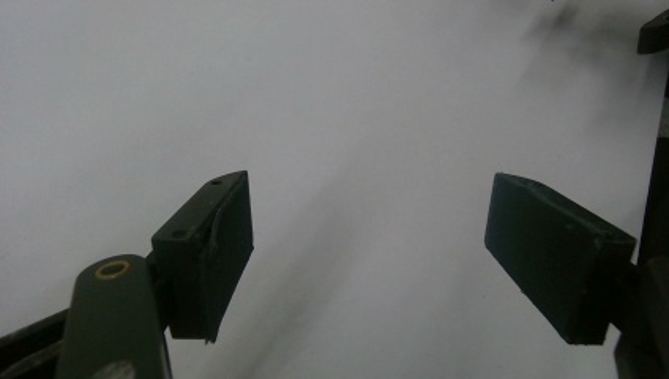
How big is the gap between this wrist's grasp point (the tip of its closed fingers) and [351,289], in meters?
0.06

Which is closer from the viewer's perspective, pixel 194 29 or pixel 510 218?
pixel 510 218

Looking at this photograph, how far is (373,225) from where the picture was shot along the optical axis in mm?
171

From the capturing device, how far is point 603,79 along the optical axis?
0.847ft

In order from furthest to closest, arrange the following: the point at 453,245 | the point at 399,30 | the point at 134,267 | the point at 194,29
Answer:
1. the point at 399,30
2. the point at 194,29
3. the point at 453,245
4. the point at 134,267

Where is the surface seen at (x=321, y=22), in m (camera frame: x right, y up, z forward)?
(-0.009, 0.115, 0.236)

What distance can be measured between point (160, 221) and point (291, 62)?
0.402ft

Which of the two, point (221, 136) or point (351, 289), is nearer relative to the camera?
point (351, 289)

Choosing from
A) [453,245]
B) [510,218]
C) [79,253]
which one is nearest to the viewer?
[510,218]

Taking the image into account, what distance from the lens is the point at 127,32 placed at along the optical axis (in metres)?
0.20

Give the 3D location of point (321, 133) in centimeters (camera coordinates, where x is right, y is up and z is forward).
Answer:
(-0.8, 3.1, 19.1)

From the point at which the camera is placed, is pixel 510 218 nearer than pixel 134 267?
No

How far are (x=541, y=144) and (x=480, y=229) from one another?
0.08 meters

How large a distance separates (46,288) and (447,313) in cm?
16.8

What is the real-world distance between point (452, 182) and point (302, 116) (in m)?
0.09

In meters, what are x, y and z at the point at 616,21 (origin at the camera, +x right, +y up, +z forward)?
(0.246, 0.147, 0.297)

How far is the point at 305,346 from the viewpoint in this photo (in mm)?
141

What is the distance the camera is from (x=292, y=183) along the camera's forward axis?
0.571 ft

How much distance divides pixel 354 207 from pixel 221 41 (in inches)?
5.31

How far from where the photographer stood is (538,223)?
0.273ft

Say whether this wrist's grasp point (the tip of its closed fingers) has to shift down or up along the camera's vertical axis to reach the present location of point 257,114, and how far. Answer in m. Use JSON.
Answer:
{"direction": "up", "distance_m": 0.044}

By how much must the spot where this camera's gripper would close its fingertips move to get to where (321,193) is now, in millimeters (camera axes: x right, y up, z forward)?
(-17, 0, 63)

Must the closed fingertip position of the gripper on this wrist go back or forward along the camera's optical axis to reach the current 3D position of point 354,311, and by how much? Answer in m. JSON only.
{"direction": "forward", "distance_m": 0.039}

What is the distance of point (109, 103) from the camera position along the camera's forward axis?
0.18 m

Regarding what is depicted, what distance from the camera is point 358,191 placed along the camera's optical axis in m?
0.18

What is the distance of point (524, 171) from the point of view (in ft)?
0.67

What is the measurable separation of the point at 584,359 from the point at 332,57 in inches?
8.30
